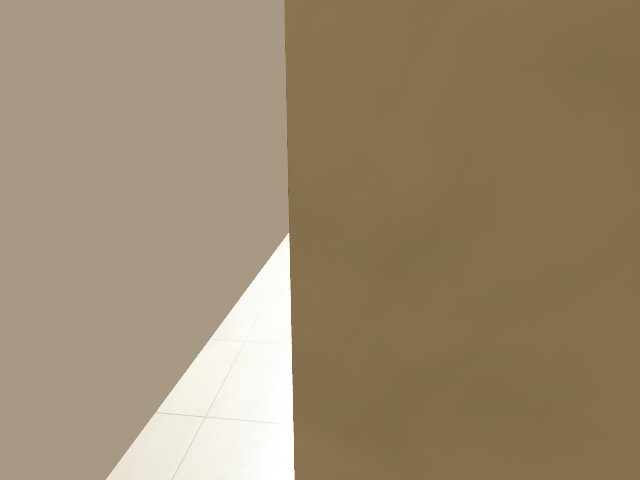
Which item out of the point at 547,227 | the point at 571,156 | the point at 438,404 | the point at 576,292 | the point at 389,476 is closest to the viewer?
the point at 571,156

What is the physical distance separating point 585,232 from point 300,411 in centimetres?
51.4

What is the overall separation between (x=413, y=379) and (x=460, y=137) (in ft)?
1.219

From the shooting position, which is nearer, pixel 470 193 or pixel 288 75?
pixel 288 75

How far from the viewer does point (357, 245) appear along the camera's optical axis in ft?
1.056

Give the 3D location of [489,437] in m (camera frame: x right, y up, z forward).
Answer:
(0.302, -0.352, 0.411)

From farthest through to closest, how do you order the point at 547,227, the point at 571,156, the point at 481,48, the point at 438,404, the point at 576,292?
the point at 438,404
the point at 576,292
the point at 547,227
the point at 571,156
the point at 481,48

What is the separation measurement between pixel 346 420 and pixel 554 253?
1.396 feet

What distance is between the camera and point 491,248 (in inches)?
12.21

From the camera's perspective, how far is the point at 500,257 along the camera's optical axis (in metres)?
0.313

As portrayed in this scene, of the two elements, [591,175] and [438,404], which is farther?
[438,404]

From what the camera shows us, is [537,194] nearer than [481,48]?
No

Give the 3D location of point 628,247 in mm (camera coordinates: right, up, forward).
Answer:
(398, -10, 297)

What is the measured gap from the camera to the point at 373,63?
25.7 cm

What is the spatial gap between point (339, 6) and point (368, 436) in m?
0.647

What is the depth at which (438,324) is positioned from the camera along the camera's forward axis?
35.0 cm

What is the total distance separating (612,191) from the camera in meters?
0.279

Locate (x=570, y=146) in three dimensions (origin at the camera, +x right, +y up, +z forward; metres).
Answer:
(0.291, 0.109, 0.268)

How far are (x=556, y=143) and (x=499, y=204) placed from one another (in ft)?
0.281

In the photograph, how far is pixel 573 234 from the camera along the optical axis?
0.297 metres

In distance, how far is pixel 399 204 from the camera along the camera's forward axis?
301 mm

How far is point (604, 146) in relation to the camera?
0.266 meters

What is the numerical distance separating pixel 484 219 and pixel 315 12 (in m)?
0.313
